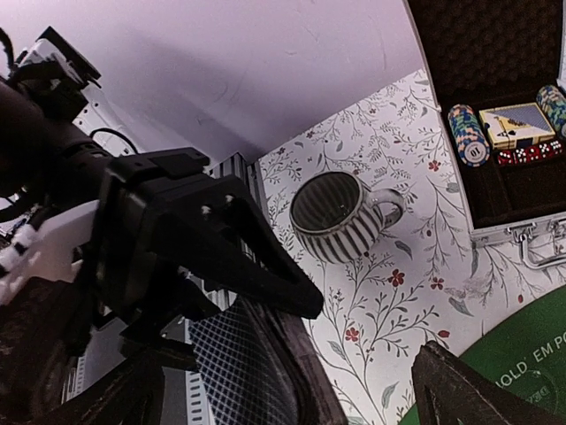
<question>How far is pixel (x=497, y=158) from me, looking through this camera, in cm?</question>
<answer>It's roughly 29.8 cm from the lens.</answer>
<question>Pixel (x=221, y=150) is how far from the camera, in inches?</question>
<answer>I'd say 25.1 in.</answer>
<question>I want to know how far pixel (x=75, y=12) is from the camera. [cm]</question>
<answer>I'd estimate 37.2 cm.</answer>
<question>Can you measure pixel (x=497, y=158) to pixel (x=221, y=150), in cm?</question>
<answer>That's roughly 52.4 cm.</answer>
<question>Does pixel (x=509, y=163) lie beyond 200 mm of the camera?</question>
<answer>yes</answer>
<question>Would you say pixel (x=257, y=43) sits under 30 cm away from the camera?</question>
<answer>no</answer>
